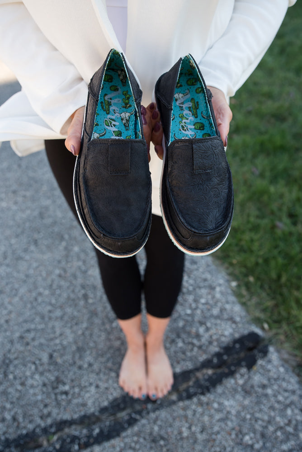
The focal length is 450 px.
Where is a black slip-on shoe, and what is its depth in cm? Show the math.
Location: (113, 163)
Edge pixels: (113, 49), (115, 255)
Size in the image = √((115 - 113)² + (255 - 49)²) = 206 px
True size ≈ 24.5 cm
Depth = focal length × true size / size in the image = 450 × 24.5 / 206 = 53.5 cm
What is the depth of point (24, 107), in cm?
59.7
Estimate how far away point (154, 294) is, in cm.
69.7
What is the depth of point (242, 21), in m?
0.576
